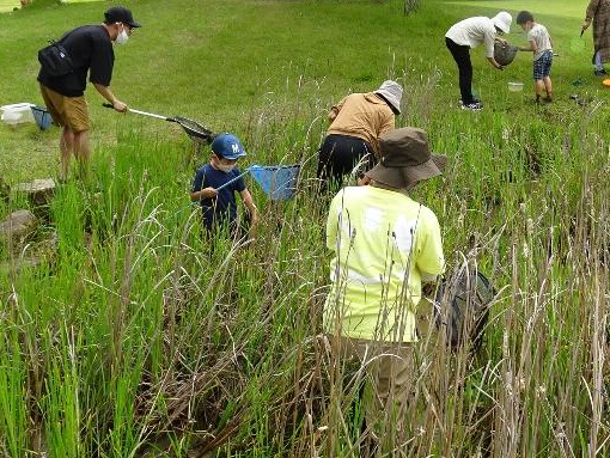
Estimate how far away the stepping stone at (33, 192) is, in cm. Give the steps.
Opposite edges: (14, 191), (56, 187)
Physical span ≈ 31.4 cm
Span in pixels = sqrt((56 - 14)^2 + (191 - 187)^2) = 42 px
Focal length ≈ 860 px
Distance = focal length * physical span / span in pixels = 860 * 31.4 / 42 = 643.0 cm
